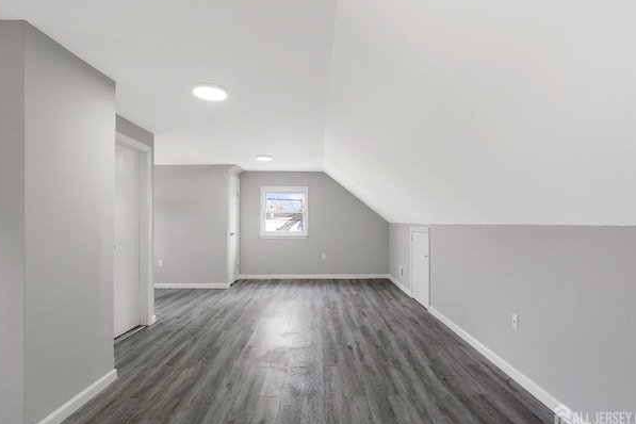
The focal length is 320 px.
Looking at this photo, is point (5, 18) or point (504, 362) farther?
point (504, 362)

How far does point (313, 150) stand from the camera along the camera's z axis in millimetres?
4440

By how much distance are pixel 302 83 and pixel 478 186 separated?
1.43 metres

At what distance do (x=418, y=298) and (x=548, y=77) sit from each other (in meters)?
3.97

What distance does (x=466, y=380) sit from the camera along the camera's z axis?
227 cm

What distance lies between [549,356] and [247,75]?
8.70 ft

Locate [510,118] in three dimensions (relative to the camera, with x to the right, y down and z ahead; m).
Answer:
(0.84, -0.40, 1.35)

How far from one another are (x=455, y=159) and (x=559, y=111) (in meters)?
0.87

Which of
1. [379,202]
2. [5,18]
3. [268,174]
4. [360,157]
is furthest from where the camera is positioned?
[268,174]

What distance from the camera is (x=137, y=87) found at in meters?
2.42

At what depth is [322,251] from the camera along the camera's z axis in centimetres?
646

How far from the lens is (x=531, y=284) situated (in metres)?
2.13

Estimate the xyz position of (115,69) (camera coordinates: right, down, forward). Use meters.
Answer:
(-1.36, -0.96, 2.16)

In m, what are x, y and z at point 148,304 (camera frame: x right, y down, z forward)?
(-1.88, 1.02, 3.59)

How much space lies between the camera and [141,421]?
6.23 ft

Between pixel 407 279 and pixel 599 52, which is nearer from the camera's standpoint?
pixel 599 52

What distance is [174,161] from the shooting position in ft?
17.5

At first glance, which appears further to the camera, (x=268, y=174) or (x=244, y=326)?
(x=268, y=174)

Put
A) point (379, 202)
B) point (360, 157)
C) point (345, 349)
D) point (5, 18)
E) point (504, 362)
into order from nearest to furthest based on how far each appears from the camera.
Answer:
point (5, 18), point (504, 362), point (345, 349), point (360, 157), point (379, 202)

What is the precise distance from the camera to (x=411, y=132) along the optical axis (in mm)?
2112

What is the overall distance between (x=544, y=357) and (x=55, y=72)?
341 centimetres

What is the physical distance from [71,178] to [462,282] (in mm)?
3306

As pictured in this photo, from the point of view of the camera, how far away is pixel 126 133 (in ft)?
10.2
